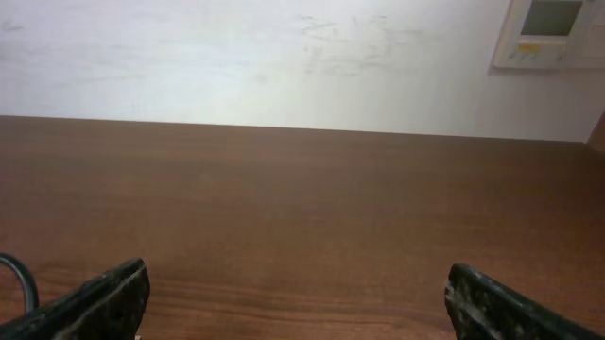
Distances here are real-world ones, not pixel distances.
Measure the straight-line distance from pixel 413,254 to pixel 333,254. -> Roughly 8.9 cm
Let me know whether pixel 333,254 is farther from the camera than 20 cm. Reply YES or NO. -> YES
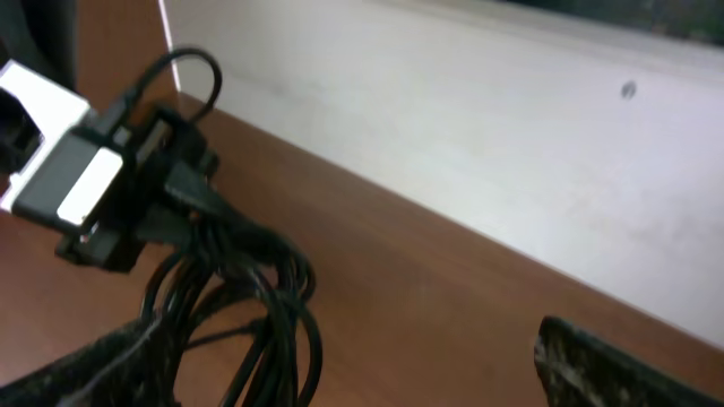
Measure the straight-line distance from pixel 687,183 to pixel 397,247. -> Roughly 43.6 cm
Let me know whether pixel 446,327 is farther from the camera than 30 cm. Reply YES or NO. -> YES
